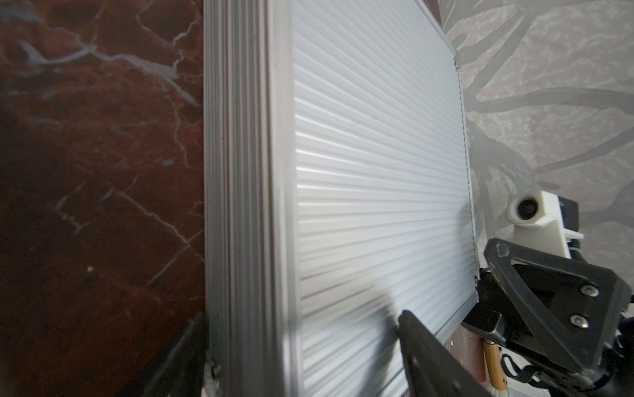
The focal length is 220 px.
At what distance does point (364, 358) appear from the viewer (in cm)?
9.0

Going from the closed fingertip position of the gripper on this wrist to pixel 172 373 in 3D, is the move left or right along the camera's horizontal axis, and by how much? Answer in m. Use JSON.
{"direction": "left", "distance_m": 0.040}

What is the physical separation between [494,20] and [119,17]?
548mm

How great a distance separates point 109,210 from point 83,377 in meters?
0.05

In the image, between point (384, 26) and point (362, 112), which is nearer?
point (362, 112)

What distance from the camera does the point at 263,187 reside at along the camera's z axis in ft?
0.22

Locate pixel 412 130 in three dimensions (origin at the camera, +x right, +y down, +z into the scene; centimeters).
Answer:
(5.5, -3.6, 12.7)

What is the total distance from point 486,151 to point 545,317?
0.39 metres

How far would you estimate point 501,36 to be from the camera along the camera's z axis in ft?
1.28

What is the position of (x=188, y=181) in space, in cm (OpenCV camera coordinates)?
(-5.9, -0.7, 10.2)

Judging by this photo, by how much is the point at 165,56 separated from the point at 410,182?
0.426 feet

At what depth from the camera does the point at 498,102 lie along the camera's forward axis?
413 millimetres

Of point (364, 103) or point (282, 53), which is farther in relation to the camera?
point (364, 103)

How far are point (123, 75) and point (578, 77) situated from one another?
1.841 feet

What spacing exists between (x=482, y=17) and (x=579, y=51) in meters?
0.15

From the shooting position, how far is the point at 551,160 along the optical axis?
381 millimetres

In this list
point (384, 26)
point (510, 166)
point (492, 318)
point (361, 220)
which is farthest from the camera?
point (510, 166)

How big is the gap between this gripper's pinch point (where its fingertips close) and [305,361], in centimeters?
2.3

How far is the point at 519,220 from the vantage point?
0.22 meters

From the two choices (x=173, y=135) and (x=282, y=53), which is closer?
(x=282, y=53)

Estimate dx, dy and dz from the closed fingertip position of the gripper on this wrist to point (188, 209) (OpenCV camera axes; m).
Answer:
(-0.058, -0.045, 0.006)

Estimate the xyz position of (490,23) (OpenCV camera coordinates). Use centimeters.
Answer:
(31.4, -29.2, 39.8)

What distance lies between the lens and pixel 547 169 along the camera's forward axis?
0.39 metres

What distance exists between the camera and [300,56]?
0.08 m

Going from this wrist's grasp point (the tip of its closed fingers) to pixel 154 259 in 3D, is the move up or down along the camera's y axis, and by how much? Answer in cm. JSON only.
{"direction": "up", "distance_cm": 2.7}

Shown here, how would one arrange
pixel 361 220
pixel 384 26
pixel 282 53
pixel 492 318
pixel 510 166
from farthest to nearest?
pixel 510 166 → pixel 492 318 → pixel 384 26 → pixel 361 220 → pixel 282 53

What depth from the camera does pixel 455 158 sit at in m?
0.20
